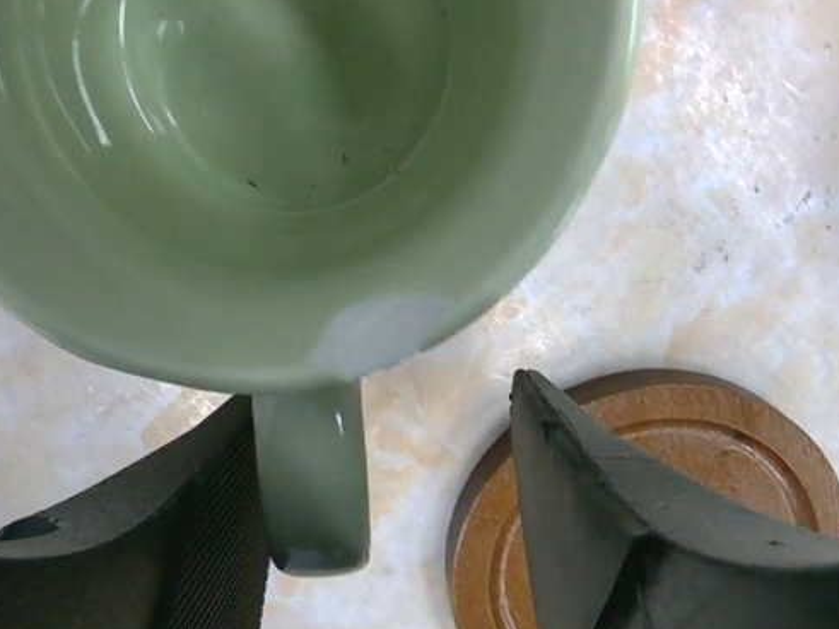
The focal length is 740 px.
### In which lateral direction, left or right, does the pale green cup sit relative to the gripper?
Left.

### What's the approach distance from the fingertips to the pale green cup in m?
0.055m.

